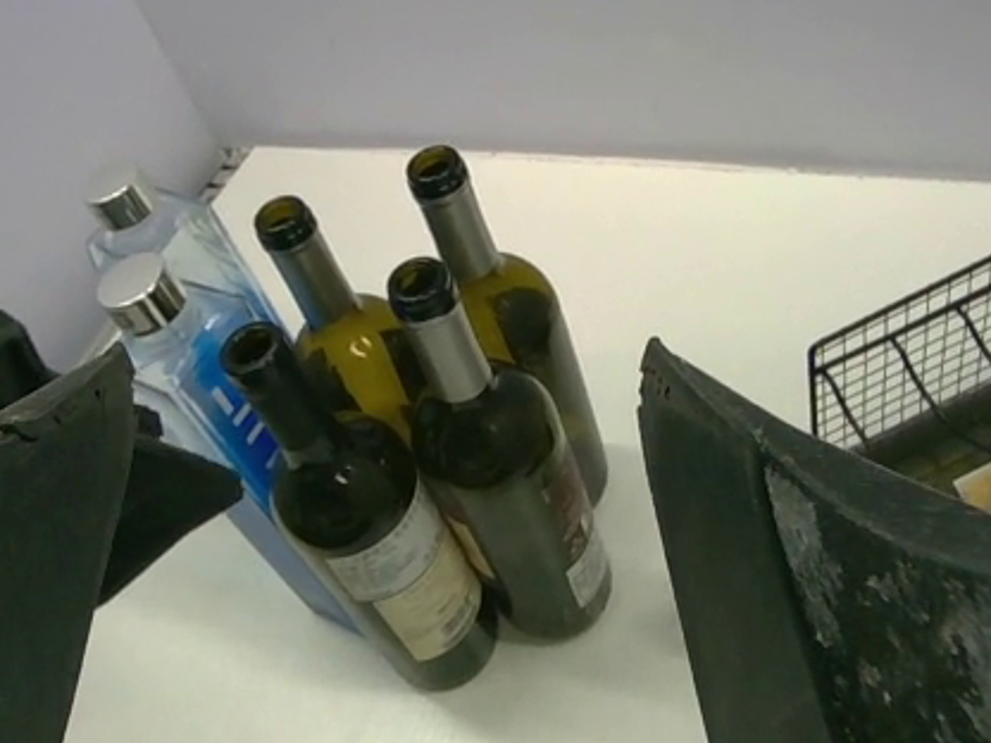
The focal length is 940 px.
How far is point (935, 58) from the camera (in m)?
0.656
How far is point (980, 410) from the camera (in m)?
0.508
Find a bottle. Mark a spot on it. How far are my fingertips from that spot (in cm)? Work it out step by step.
Where the fingertips would meet: at (385, 381), depth: about 14.9 cm
Bottle: at (489, 436), depth: about 43.5 cm
Ahead = object depth - fingertip depth = 43.5 - 14.9 = 28.6 cm
Right of the fingertips: about 3.7 cm
Down from the fingertips: about 6.4 cm
Straight-line distance = sqrt(ahead^2 + right^2 + down^2) = sqrt(28.6^2 + 3.7^2 + 6.4^2) = 29.5 cm
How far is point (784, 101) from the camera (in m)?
0.734
